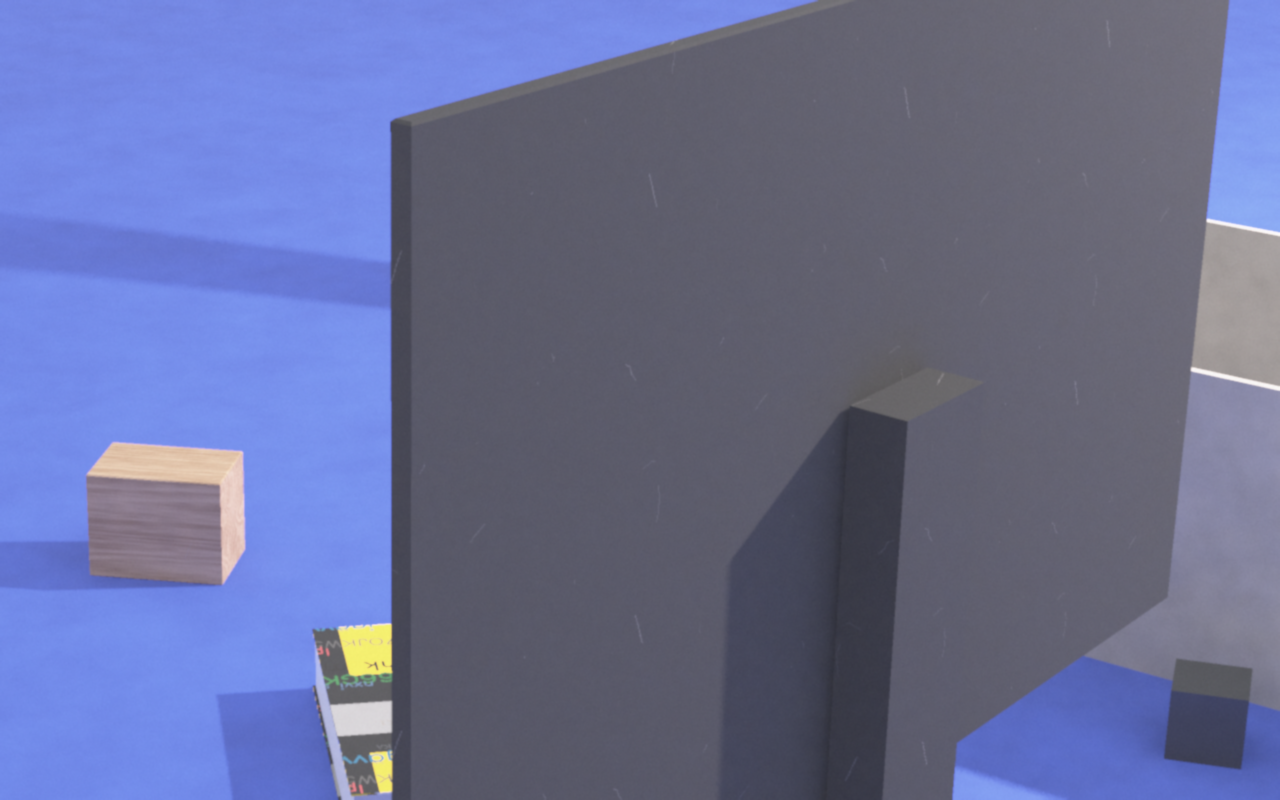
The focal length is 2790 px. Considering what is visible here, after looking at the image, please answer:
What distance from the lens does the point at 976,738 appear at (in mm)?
1386

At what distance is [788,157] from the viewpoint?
0.950 m

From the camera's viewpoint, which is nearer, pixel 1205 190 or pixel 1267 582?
pixel 1205 190

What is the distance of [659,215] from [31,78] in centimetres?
179.4

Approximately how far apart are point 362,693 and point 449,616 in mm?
497

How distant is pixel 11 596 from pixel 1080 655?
23.59 inches

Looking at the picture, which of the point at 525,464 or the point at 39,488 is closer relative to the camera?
the point at 525,464

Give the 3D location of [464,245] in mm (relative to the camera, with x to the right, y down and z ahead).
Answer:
(-51, -45, 818)

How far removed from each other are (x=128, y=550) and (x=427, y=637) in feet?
2.347

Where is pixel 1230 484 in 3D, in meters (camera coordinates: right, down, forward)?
(0.297, 0.043, 1.404)

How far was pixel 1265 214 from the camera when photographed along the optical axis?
2.277 metres

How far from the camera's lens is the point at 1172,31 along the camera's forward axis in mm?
1170

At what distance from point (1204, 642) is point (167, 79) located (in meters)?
1.430

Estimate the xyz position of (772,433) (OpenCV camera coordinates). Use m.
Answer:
(0.047, 0.012, 0.984)

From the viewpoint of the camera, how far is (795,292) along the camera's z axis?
0.974 meters

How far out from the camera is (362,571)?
1555 mm

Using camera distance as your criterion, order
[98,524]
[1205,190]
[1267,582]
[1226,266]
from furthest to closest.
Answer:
[1226,266] → [98,524] → [1267,582] → [1205,190]

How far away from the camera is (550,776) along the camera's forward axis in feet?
3.019

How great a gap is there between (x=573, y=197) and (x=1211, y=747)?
633 millimetres

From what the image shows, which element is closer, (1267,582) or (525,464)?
(525,464)

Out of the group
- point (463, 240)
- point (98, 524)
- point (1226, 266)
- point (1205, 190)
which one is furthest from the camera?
point (1226, 266)

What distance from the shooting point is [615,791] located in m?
0.955

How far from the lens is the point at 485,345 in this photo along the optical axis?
83.8 cm
